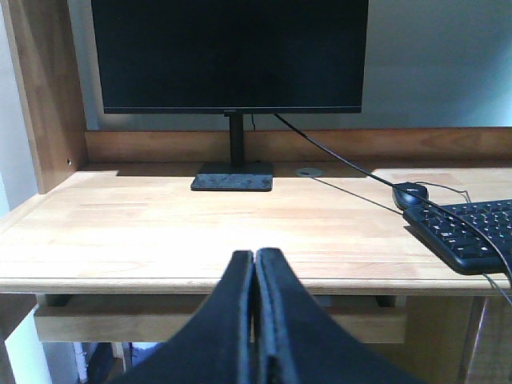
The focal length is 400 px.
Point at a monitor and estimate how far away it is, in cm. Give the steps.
Position in the image: (229, 53)
Endpoints: (101, 85), (362, 85)
Size in the image = 362 - 101 = 261 px
True size ≈ 52.9 cm
Depth = focal length × true size / size in the image = 400 × 52.9 / 261 = 81.1 cm
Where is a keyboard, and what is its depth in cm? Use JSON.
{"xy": [472, 235], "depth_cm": 57.5}
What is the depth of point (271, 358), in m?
0.072
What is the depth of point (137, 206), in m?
0.756
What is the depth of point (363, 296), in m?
0.565
